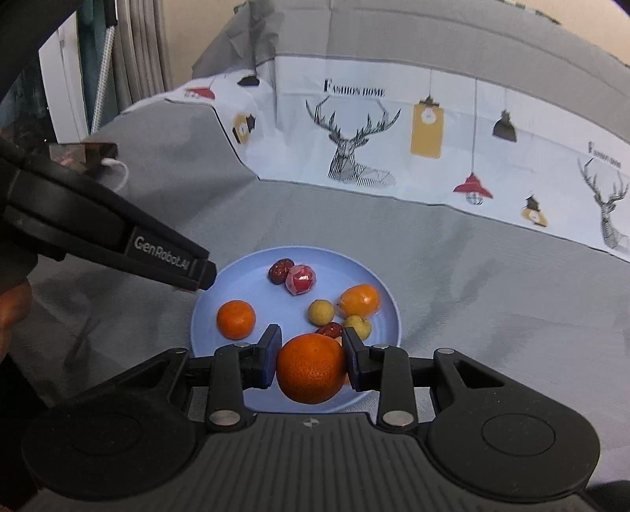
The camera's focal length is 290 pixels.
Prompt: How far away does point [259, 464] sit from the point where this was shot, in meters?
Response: 0.04

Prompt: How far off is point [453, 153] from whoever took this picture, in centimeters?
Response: 51

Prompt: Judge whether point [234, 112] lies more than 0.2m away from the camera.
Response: Yes.

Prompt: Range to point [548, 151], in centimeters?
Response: 44

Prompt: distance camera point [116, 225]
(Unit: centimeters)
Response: 7

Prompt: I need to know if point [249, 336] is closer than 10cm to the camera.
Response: No.

